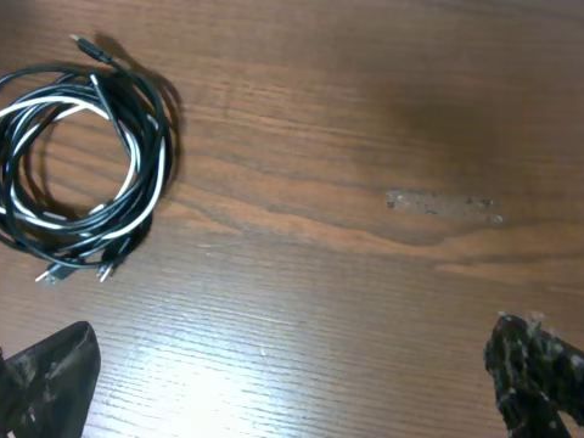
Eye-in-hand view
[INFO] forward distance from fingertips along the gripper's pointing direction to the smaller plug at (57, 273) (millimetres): 171
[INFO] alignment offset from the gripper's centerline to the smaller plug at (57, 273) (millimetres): 167 to the left / 85 down
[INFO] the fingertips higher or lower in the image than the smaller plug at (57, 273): lower
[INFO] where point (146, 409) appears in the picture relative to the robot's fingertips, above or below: below
